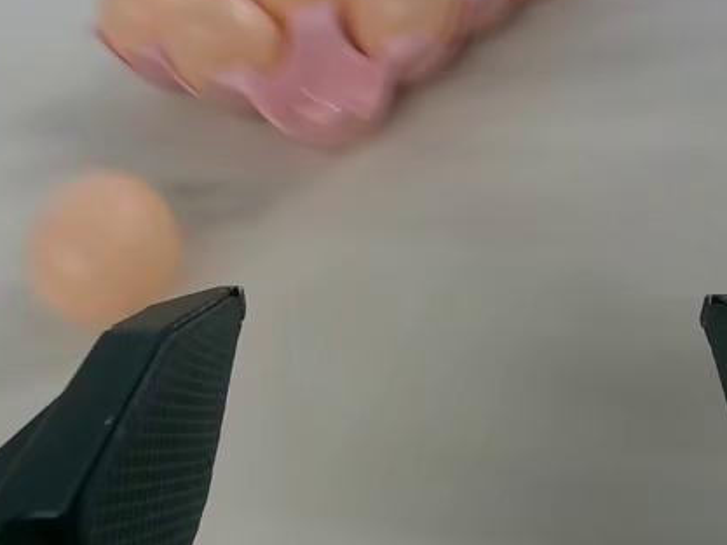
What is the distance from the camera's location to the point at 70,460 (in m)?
0.062

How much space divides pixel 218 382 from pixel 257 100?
16.3cm

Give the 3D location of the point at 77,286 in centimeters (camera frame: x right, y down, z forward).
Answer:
(-7.3, 0.4, 18.2)

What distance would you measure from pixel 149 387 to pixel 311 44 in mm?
195

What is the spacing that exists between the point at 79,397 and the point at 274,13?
214 mm

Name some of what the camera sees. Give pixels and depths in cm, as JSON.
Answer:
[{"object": "carton", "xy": [302, 101], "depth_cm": 24.2}, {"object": "egg", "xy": [103, 246], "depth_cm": 18.3}]

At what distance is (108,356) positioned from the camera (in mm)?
74

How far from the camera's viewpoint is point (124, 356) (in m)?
0.073

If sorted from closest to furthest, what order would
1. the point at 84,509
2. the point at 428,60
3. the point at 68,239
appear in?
the point at 84,509, the point at 68,239, the point at 428,60

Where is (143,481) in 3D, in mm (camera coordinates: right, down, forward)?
(-21, 20, 69)

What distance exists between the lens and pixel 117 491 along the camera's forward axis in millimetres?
64

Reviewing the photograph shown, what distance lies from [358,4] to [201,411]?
0.206 meters

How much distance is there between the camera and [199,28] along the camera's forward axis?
0.796 feet

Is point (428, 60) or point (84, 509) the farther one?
point (428, 60)

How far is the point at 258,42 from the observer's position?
0.242 meters

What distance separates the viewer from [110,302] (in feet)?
0.612

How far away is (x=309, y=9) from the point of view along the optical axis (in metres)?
0.246
